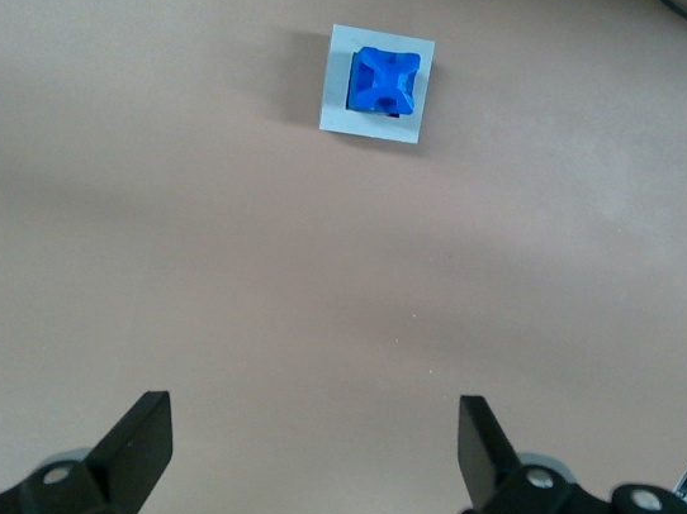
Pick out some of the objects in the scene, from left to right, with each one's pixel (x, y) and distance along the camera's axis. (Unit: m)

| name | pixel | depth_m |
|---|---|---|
| light blue square block | [345, 41] | 0.423 |
| blue plastic block | [380, 81] | 0.403 |

